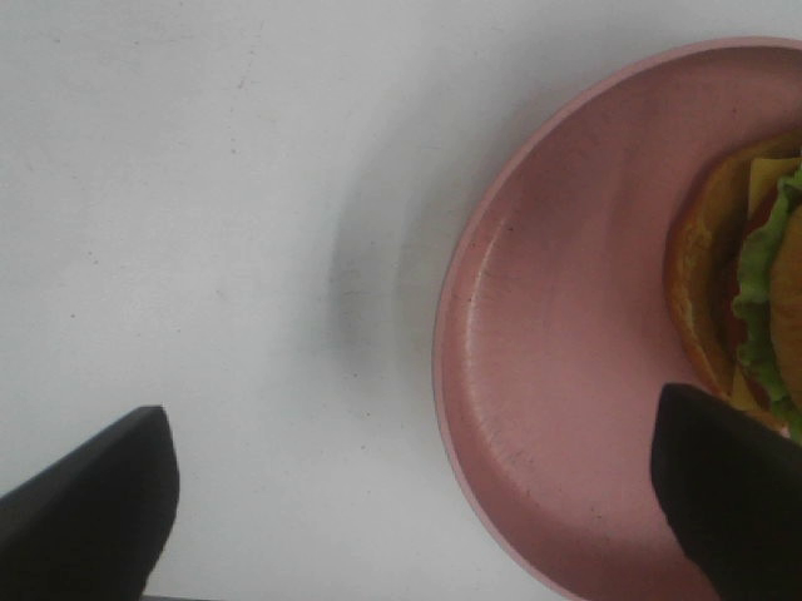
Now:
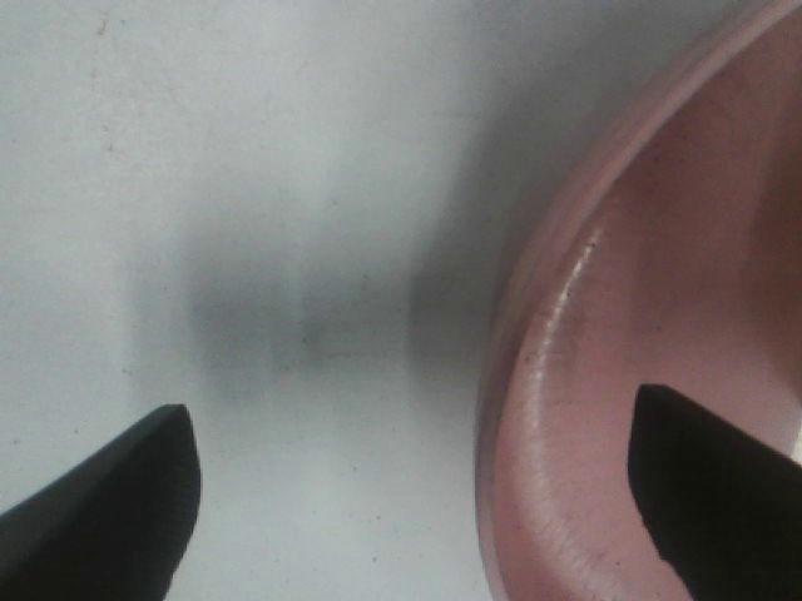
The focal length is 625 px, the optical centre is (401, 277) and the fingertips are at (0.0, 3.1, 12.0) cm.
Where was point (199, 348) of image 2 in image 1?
[267, 280]
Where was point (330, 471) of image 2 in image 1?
[338, 375]
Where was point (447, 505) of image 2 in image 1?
[416, 406]
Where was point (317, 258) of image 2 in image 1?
[344, 226]
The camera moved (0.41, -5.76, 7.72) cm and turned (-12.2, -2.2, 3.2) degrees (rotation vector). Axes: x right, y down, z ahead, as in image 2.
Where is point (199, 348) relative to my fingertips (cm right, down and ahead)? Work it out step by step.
In image 1: (267, 280)
Lens distortion: small
Without the rotation = (267, 280) rotated by (12.2, 2.2, -3.2) degrees = (286, 153)
Shift in y = 153 − 348 = -195 px
Pixels from centre = 153 − 277 = -124 px
Depth = (focal length × move down − pixels from centre × move ahead) / shift = (625 × (-5.76) − (-124) × 7.72) / (-195) = (-3600 − (-957.28)) / (-195) = -2642.72 / (-195) = 13.6 cm
Right of the camera = (x − centre x) × depth / focal length = (199 − 401) × 13.6 / 625 = -4.4 cm
Down from the camera = (y − centre y) × depth / focal length = (348 − 277) × 13.6 / 625 = 1.5 cm
From the fingertips = (right, down, depth) − fingertips = (-4.4, 1.5, 13.6) − (0.0, 3.1, 12.0) = (-4.4, -1.6, 1.6) cm
Would closing now pinch that exact spot? no
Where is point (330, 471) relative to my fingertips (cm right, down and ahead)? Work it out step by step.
In image 1: (338, 375)
Lens distortion: small
Without the rotation = (338, 375) rotated by (12.2, 2.2, -3.2) degrees = (365, 244)
Shift in y = 244 − 471 = -227 px
Pixels from centre = 244 − 277 = -33 px
Depth = (focal length × move down − pixels from centre × move ahead) / shift = (625 × (-5.76) − (-33) × 7.72) / (-227) = (-3600 − (-254.76)) / (-227) = -3345.24 / (-227) = 14.7 cm
Right of the camera = (x − centre x) × depth / focal length = (330 − 401) × 14.7 / 625 = -1.7 cm
Down from the camera = (y − centre y) × depth / focal length = (471 − 277) × 14.7 / 625 = 4.6 cm
From the fingertips = (right, down, depth) − fingertips = (-1.7, 4.6, 14.7) − (0.0, 3.1, 12.0) = (-1.7, 1.5, 2.7) cm
Would closing now pinch that exact spot? no
